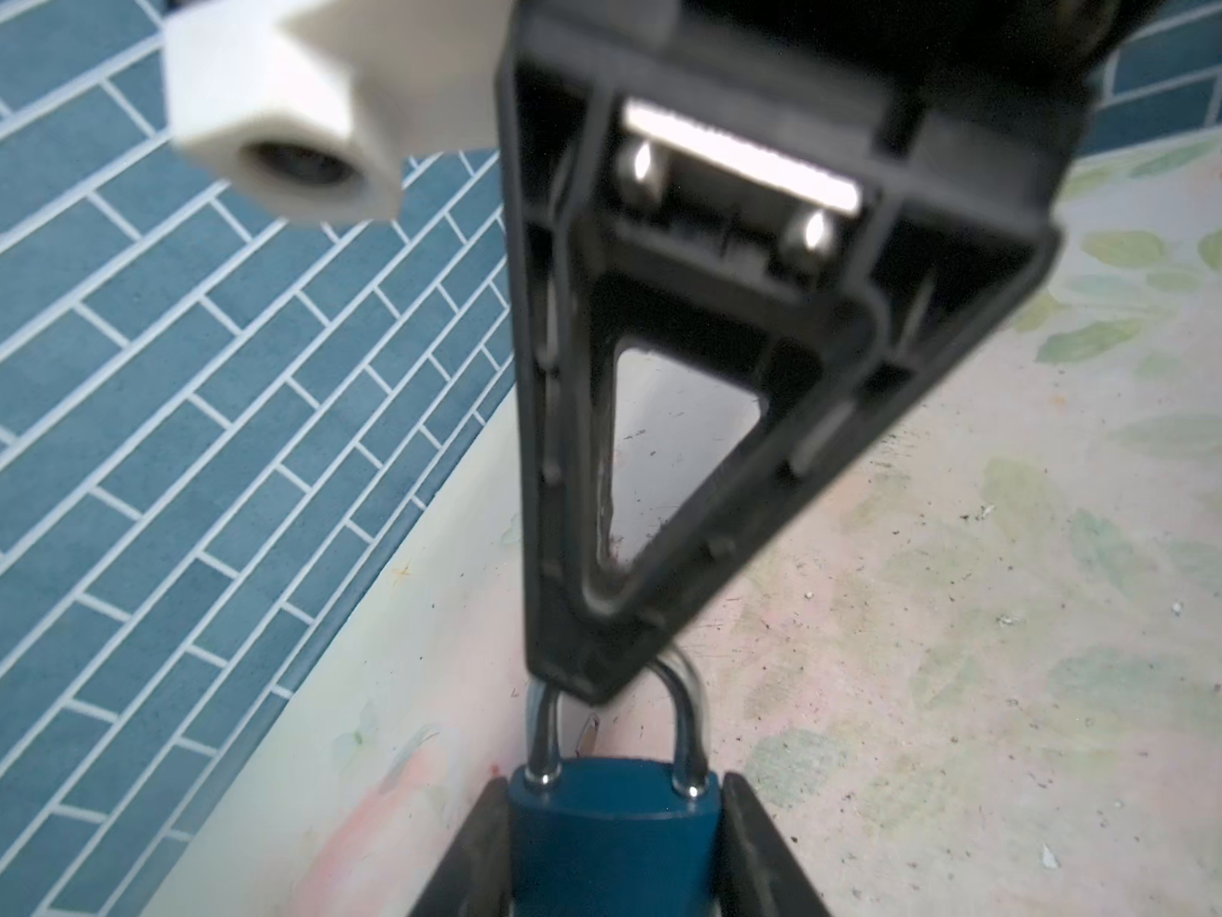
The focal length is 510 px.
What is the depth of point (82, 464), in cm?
37.7
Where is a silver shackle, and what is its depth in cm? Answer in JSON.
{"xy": [547, 759], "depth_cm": 8.9}
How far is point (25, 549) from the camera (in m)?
0.359
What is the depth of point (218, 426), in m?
0.437
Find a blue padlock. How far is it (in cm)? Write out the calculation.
Position in the image: (613, 823)
Endpoints: (509, 781), (717, 781)
Size in the image = 717 − 509 = 208 px
Actual size ≈ 3.6 cm
Depth = focal length × actual size ÷ size in the image = 510 × 3.6 ÷ 208 = 8.8 cm
